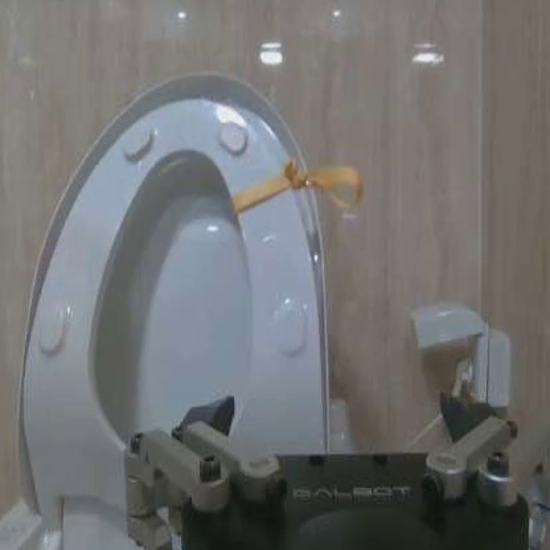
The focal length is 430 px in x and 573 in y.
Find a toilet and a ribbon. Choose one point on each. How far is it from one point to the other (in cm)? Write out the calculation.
Toilet: at (176, 303), depth ~ 59.5 cm
Ribbon: at (325, 179), depth ~ 54.6 cm
Offset across the image ~ 24.1 cm
Depth offset = 59.5 - 54.6 = 4.9 cm
Distance = sqrt(offset across the image**2 + depth offset**2) = sqrt(24.1**2 + 4.9**2) = 24.6 cm
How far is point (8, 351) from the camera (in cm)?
83.5
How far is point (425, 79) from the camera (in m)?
0.846
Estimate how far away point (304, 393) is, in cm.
48.8
